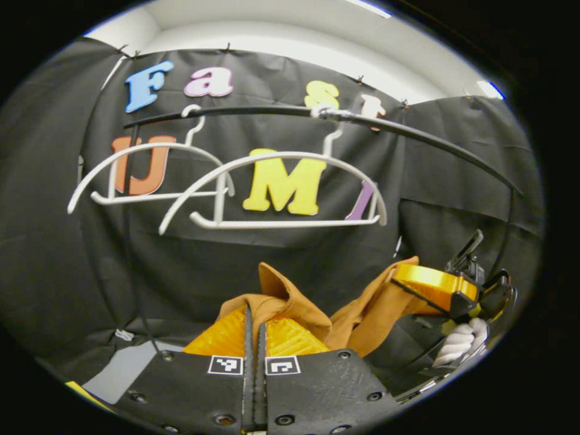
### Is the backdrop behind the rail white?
No, the backdrop is black.

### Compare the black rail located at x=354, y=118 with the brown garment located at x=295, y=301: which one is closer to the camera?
The brown garment

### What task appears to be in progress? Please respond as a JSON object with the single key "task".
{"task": "handling a piece of brown fabric with grippers, possibly to hang it up"}

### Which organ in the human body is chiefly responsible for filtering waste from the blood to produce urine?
The kidneys are chiefly responsible for filtering waste from the blood to produce urine.

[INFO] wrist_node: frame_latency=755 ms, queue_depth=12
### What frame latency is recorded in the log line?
The recorded frame latency is 755 ms.

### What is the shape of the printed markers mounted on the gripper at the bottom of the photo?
Roughly square

